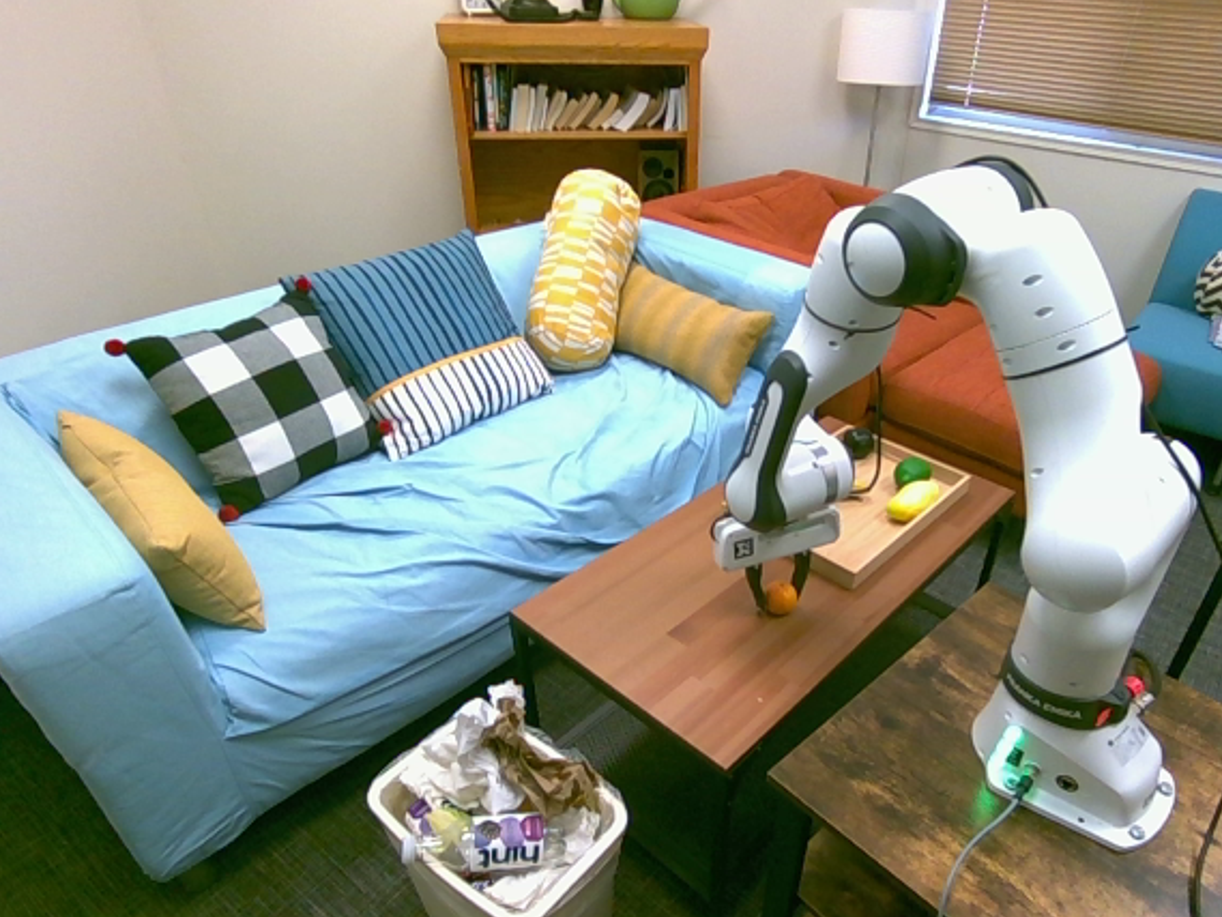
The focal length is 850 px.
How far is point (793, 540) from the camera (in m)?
1.287
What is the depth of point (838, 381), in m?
0.986
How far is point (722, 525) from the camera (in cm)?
124.8
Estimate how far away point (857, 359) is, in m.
0.973
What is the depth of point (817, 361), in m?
0.976
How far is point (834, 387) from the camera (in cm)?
99.0
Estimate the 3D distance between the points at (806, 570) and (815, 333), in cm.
46.4
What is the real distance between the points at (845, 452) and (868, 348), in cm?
19.3
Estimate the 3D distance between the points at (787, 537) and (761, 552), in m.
0.045
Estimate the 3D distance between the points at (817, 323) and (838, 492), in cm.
25.4
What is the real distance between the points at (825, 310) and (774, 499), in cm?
24.0
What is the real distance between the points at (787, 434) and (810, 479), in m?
0.100
